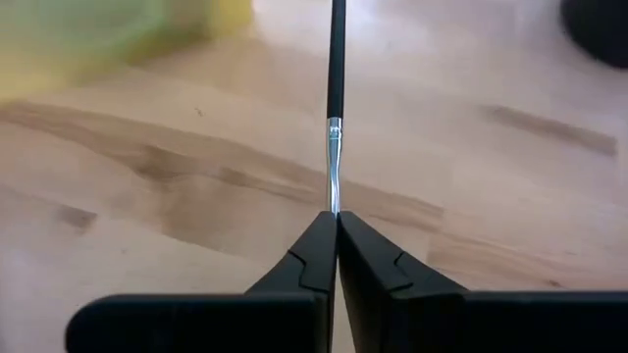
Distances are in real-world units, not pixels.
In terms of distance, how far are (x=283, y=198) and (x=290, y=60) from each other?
9.0 centimetres

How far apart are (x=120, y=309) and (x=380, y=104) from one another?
18.2cm

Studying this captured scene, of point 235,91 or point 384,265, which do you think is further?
point 235,91

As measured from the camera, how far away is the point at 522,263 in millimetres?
170

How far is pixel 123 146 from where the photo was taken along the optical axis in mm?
177

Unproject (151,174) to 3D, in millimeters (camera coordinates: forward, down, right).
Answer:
(173, -1, -88)

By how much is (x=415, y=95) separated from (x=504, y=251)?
10.3cm

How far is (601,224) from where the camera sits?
7.06 inches

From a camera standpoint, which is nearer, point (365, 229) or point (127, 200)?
point (365, 229)

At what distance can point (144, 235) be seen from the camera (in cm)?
16.3

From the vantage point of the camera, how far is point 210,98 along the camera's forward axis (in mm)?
190

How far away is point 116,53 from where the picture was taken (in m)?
0.182

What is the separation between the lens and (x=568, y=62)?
0.703 ft

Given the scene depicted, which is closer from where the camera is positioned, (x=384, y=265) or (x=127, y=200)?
(x=384, y=265)

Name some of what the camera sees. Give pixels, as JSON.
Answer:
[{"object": "silver ferrule", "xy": [334, 200]}, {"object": "thin black-handled brush", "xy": [335, 59]}]

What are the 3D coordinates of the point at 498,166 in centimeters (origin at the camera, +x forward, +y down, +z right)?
(18.7, -0.5, 10.9)

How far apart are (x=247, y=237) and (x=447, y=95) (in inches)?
5.85

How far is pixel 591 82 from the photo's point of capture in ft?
0.689
